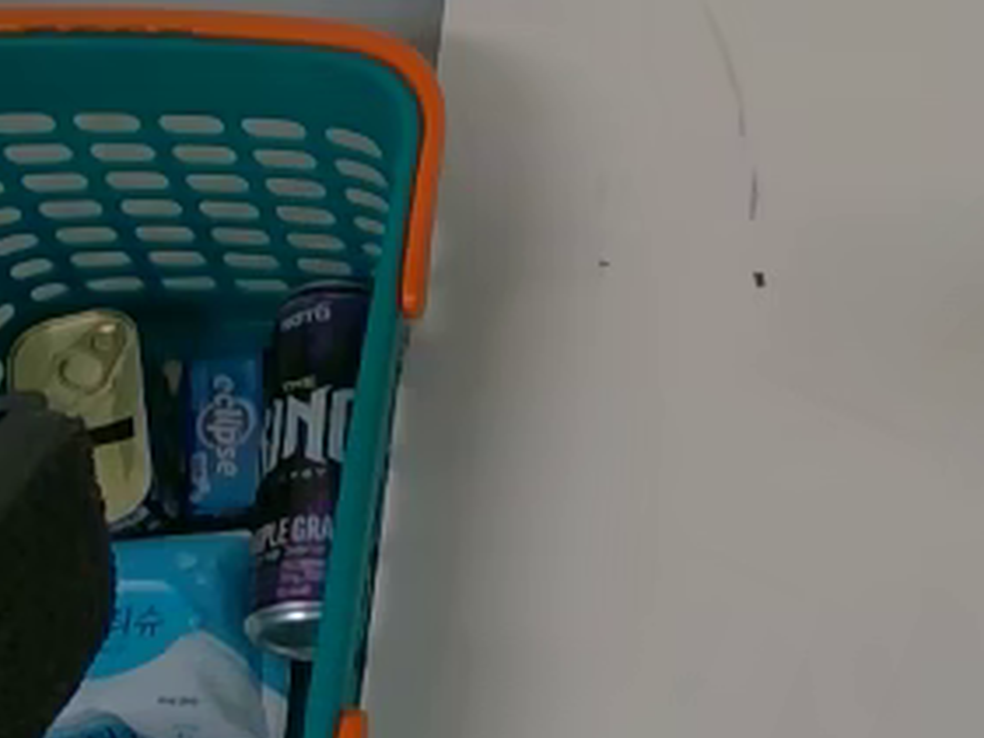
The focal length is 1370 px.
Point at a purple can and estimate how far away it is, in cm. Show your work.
Position in the image: (313, 369)
Opposite edges: (269, 645), (325, 286)
Size in pixels = sqrt((325 - 269)^2 + (645 - 286)^2) = 363 px
Actual size ≈ 15.5 cm
Depth = focal length * actual size / size in pixels = 1370 * 15.5 / 363 = 58.5 cm
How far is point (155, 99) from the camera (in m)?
0.530
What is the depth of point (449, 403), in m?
0.482
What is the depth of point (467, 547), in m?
0.458
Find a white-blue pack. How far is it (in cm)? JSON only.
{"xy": [180, 683], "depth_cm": 52.8}
